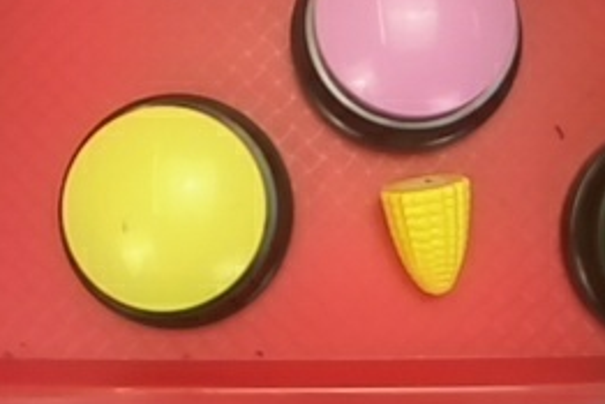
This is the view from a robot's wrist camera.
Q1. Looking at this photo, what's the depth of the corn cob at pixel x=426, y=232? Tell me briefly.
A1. 26.8 cm from the camera.

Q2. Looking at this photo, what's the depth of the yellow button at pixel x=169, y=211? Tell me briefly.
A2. 25.7 cm from the camera.

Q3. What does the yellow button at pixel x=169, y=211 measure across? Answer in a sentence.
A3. It's about 7.2 cm across.

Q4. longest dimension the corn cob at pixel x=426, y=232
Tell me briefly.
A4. About 4.3 cm, I think.

